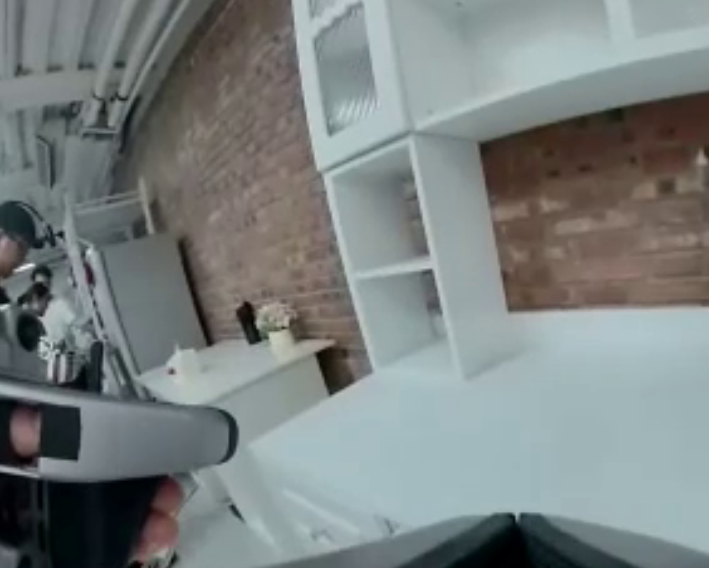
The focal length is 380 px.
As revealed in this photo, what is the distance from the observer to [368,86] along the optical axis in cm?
76.6

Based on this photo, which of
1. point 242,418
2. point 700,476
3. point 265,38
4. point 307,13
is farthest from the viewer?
point 265,38

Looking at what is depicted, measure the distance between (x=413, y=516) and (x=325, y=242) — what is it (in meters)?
1.203

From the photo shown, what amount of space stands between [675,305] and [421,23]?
82.5 centimetres

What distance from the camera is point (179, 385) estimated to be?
63.12 inches

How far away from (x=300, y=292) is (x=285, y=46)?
99.8 cm

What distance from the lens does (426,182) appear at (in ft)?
2.378

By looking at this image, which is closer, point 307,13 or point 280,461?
point 280,461

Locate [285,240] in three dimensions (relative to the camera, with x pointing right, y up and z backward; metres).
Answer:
(-0.299, 0.189, -1.750)

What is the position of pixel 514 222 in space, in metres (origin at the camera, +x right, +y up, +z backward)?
(0.389, 0.166, -0.901)

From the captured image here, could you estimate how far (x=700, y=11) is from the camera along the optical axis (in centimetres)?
42.1

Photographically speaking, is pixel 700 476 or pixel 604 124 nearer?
pixel 700 476

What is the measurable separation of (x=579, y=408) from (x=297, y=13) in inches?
41.93

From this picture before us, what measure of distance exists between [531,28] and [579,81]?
1.078 feet

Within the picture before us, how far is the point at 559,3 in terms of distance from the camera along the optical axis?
627mm

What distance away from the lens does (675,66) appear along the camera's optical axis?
37.2 centimetres

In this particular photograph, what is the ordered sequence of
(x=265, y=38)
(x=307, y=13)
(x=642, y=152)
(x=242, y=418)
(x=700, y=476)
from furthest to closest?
(x=265, y=38)
(x=242, y=418)
(x=307, y=13)
(x=642, y=152)
(x=700, y=476)

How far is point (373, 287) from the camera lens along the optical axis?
96.9cm

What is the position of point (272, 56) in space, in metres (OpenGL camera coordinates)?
(-0.387, 0.920, -1.567)

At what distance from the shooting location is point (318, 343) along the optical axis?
1667 mm

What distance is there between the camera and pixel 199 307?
2.918 metres

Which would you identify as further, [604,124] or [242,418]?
[242,418]

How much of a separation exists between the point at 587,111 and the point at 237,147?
1.661m
